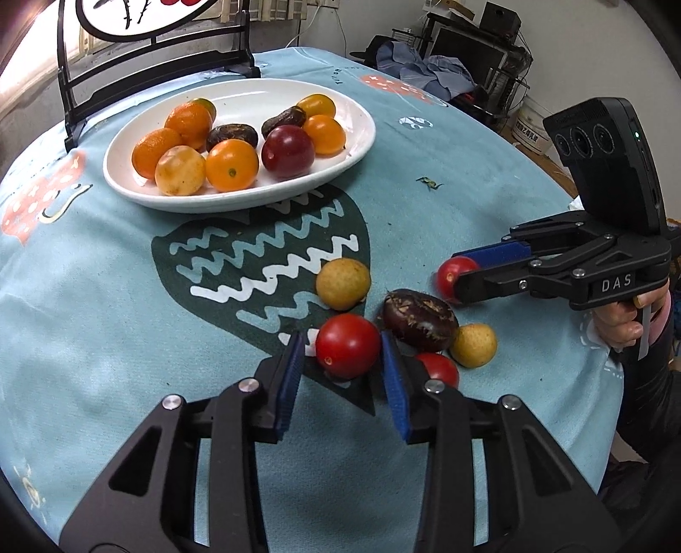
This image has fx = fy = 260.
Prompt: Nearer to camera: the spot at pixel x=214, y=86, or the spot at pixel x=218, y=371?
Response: the spot at pixel x=218, y=371

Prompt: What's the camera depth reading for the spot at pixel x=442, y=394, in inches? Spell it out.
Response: three inches

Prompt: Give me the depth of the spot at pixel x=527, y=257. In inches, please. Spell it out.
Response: five inches

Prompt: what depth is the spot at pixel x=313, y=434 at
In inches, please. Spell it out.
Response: four inches

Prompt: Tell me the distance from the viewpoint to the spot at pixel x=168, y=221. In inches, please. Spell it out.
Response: six inches

